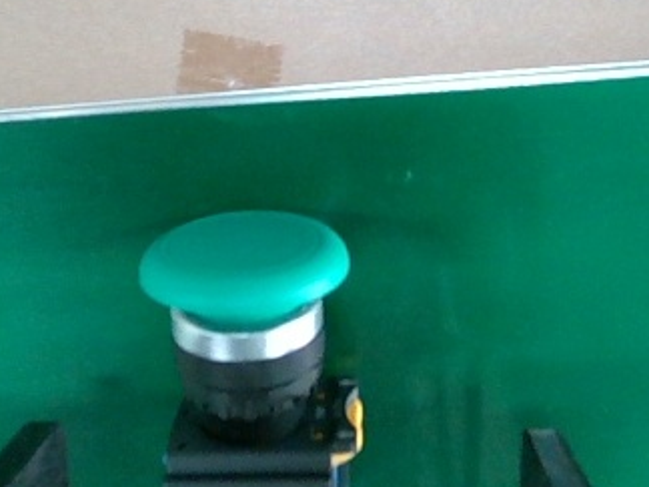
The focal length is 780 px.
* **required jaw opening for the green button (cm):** 3.9
